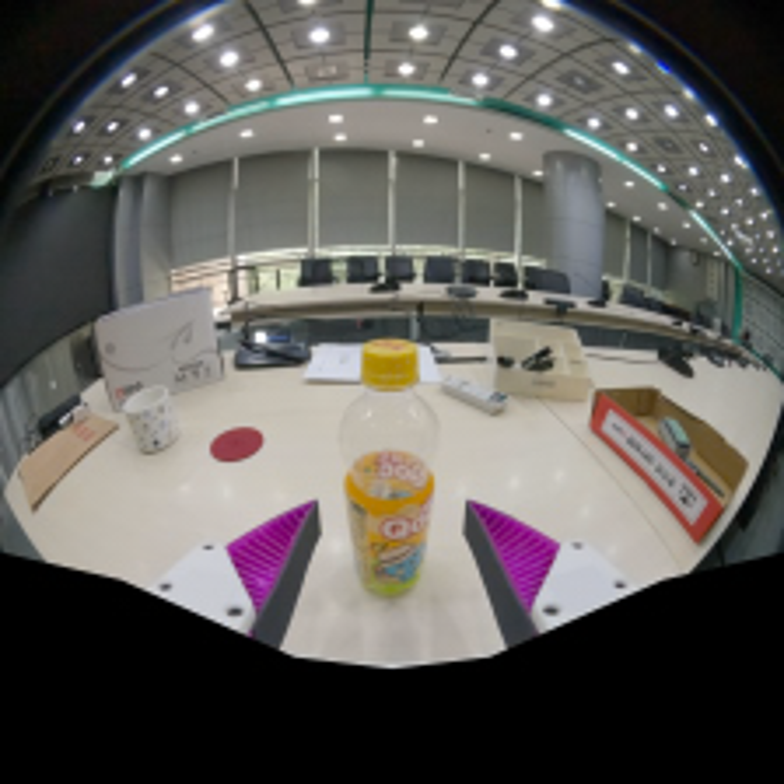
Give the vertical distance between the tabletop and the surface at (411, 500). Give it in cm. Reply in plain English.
It's 12.3 cm up.

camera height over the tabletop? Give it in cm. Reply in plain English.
The camera is at 25.9 cm.

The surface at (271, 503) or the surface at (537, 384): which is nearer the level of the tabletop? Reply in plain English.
The surface at (271, 503) is lower.

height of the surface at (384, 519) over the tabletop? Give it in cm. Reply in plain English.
Its height is 11.3 cm.

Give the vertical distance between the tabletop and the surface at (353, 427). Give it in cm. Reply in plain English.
It's 17.0 cm up.

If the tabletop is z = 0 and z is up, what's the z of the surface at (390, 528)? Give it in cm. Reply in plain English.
Its height is 10.4 cm.

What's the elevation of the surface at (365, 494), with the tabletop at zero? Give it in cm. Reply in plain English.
It's 12.8 cm up.

